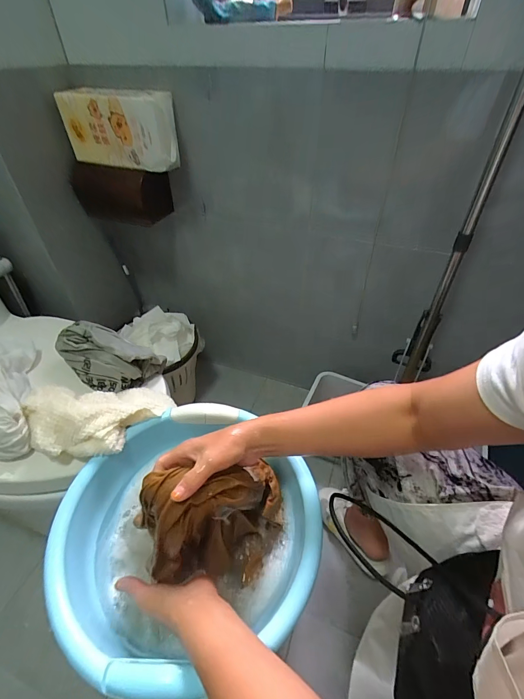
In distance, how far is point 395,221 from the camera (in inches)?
36.98

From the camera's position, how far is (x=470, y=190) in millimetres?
868

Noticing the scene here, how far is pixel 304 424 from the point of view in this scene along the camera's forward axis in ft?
1.325

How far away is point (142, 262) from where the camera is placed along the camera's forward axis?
1.023 m

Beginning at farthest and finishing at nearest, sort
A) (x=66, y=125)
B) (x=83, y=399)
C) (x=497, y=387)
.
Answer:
(x=66, y=125) → (x=83, y=399) → (x=497, y=387)

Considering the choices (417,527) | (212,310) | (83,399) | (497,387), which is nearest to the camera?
(497,387)

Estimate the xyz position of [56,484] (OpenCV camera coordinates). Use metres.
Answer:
(-0.320, 0.210, 0.516)

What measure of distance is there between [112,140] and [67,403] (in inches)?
22.65

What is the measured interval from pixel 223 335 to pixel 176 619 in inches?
38.28

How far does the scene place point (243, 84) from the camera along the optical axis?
2.302 feet

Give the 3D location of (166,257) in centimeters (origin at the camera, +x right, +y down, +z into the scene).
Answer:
(-29.1, -28.2, 101.8)

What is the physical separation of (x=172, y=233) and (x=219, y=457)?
0.765 meters

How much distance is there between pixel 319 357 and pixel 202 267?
0.557 m

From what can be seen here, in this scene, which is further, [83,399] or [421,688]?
[83,399]

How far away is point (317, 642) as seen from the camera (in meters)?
0.700

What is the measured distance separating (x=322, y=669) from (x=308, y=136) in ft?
3.847

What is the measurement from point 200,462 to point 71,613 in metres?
0.218

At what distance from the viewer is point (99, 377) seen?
1.926ft

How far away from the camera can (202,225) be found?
95.8 centimetres

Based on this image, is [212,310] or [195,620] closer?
[195,620]

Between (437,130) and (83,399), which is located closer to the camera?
(83,399)

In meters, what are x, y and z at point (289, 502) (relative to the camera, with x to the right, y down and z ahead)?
(0.042, 0.235, 0.513)

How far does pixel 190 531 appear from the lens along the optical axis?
38.6cm
